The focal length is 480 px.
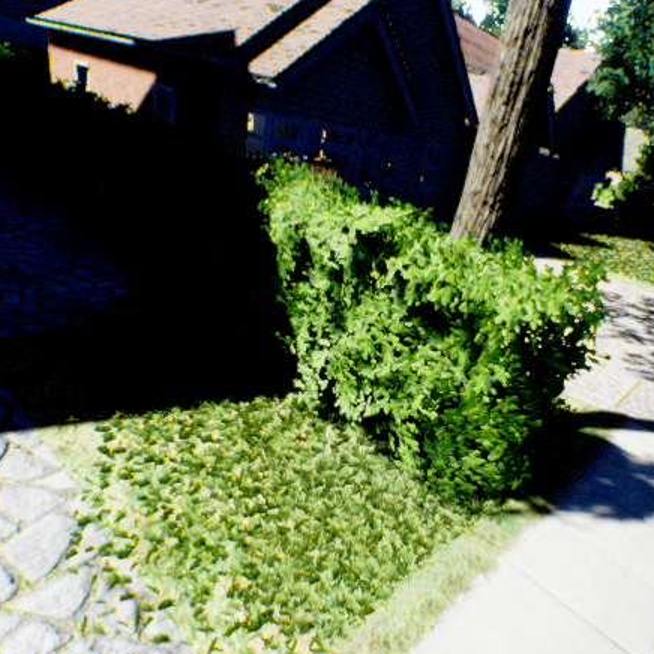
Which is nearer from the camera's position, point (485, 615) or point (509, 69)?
point (485, 615)

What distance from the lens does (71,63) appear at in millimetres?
16979

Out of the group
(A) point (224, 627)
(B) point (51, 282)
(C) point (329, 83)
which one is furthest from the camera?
(C) point (329, 83)

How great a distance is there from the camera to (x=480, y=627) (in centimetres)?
307

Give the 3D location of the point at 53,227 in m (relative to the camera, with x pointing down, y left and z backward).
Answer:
(-1.77, 4.92, -9.59)

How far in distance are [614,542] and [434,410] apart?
6.61 ft

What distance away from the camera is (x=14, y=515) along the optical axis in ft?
11.9

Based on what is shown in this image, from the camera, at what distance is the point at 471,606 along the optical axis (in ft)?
10.5

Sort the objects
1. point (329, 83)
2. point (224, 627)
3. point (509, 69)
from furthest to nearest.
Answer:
point (329, 83) > point (509, 69) > point (224, 627)

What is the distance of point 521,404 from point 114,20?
16.0m

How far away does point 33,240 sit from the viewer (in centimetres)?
877

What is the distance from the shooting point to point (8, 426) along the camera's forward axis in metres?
4.47

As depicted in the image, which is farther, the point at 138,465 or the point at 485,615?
the point at 138,465

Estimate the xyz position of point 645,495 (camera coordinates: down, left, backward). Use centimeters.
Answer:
(180, -341, -464)

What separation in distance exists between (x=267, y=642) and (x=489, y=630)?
1498mm

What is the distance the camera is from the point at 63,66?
17.4 m

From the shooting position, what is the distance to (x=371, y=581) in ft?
11.1

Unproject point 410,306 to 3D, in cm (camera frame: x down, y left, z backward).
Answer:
(-16, -75, -416)

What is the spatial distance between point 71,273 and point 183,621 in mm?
6139

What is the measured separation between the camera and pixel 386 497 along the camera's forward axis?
4.20m

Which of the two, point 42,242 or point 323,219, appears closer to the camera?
point 323,219

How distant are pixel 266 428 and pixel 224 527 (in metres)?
1.35

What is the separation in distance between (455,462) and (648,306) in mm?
11798
